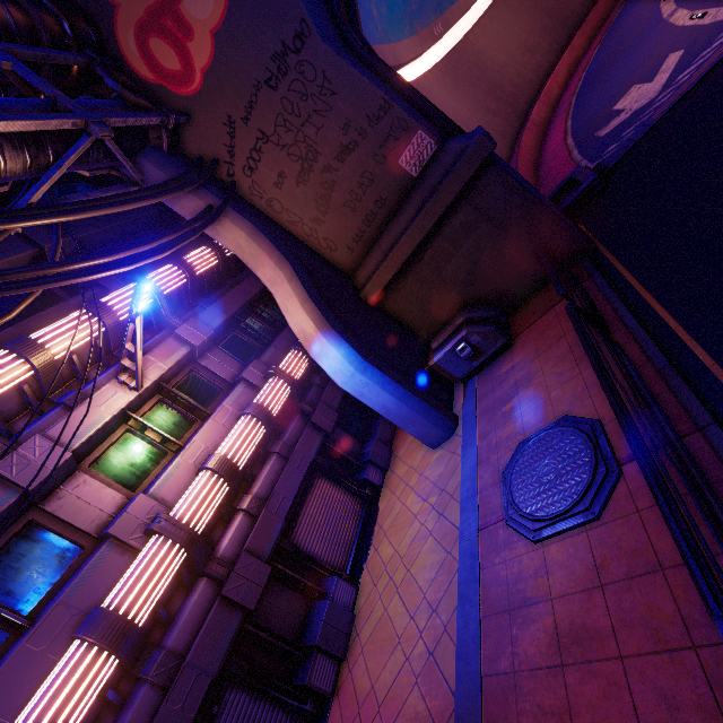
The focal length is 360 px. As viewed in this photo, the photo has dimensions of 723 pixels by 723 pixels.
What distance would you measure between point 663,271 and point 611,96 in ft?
46.8

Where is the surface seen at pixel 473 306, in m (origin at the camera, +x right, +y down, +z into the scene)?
(3.24, -1.58, 10.42)

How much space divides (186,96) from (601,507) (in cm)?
1333

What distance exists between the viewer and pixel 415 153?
9.45 meters

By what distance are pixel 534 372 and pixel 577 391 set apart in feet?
4.95

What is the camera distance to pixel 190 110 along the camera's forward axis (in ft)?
33.4

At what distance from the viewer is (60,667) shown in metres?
5.23

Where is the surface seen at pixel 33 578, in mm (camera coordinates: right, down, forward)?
(-5858, 3882, 6453)

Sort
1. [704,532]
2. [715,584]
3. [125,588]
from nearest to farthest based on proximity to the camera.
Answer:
[715,584] → [704,532] → [125,588]

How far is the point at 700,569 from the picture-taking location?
2.58 meters

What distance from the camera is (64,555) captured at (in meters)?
6.87

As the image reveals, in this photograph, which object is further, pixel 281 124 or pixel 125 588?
pixel 281 124

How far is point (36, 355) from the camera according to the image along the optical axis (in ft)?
24.7

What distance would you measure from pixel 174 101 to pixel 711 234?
1303 cm

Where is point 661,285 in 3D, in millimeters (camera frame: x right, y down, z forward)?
(5471, -1391, 6594)

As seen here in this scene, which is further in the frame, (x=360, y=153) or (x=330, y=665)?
(x=360, y=153)

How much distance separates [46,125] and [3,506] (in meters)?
7.01

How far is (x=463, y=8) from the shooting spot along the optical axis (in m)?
23.9

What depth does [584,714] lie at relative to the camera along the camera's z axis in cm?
369

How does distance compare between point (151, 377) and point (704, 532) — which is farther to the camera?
point (151, 377)

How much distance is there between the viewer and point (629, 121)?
1236cm

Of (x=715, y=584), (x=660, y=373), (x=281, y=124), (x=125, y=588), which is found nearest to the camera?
(x=715, y=584)

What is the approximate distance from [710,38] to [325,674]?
20.0 meters
